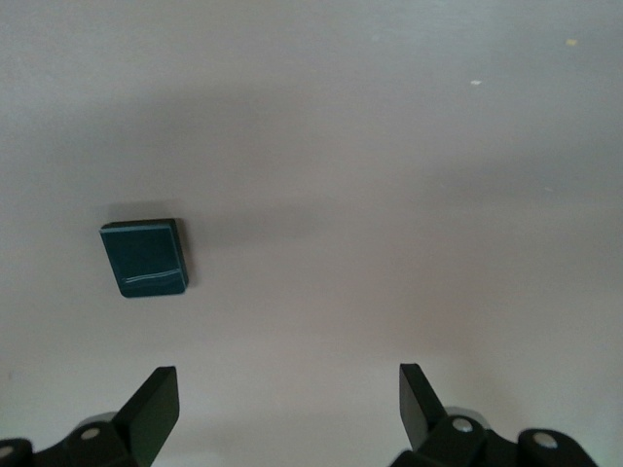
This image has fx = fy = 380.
Left of the end effector or right of it, where's the phone?

Left

Give the along-axis distance from the fingertip plane to the phone.

218 mm

